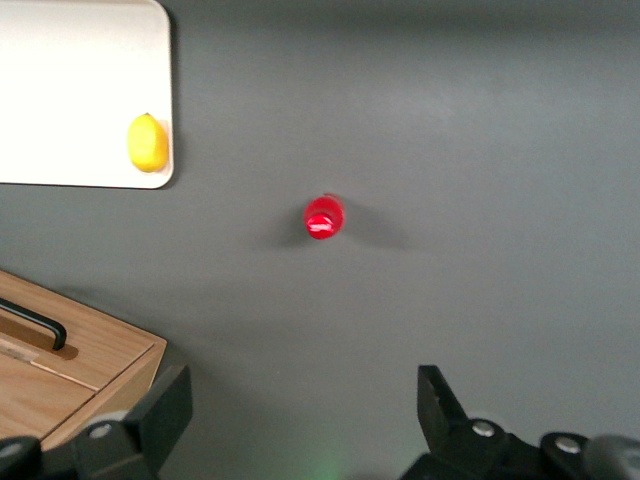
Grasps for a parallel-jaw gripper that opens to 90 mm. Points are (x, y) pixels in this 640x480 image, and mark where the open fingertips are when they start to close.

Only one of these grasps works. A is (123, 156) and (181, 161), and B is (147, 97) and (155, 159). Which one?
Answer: A

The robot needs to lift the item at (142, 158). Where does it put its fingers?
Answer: [[123, 145], [180, 142]]

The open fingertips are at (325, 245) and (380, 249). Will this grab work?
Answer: No

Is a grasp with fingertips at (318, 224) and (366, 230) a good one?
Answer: No

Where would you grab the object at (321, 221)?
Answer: [[299, 215], [347, 223]]

